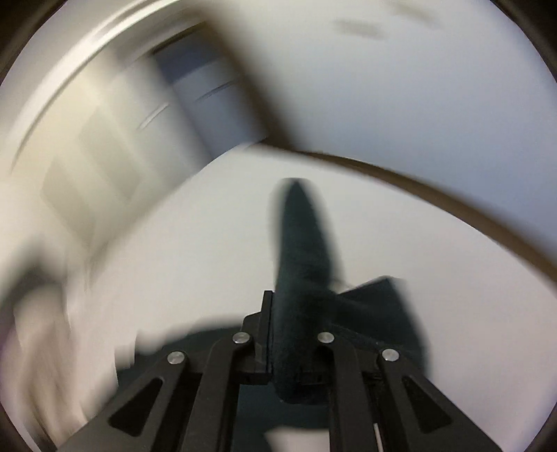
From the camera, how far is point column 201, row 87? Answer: Point column 201, row 87 is at a depth of 8 feet.
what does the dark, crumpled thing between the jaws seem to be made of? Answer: fabric, by the look of it
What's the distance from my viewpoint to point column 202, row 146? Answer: In this image, the depth of point column 202, row 146 is roughly 10 feet.
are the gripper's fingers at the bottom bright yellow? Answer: no, the gripper's fingers are black.
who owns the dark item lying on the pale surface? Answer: can't tell from the photo
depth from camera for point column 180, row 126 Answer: Point column 180, row 126 lies at roughly 8 feet from the camera.
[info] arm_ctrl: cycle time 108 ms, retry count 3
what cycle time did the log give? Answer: 108 ms
